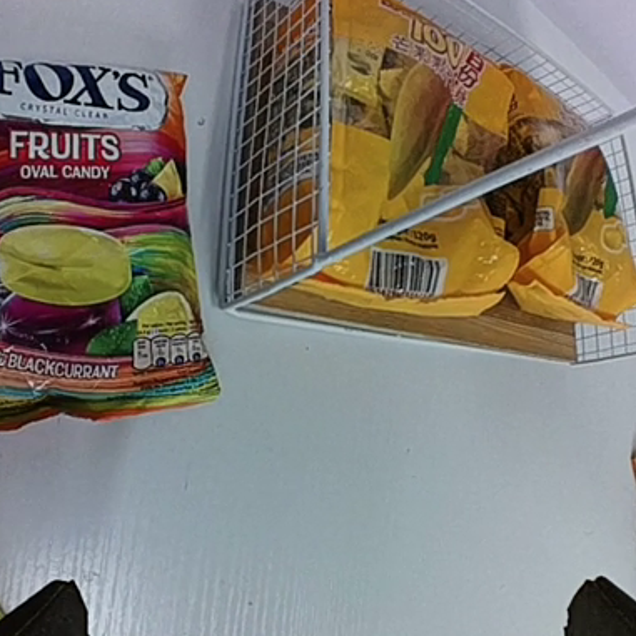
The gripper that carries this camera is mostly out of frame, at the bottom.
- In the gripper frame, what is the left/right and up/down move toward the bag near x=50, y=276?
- 0.100 m left, 0.025 m up.
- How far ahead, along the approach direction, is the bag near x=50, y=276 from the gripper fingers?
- 0.116 m.
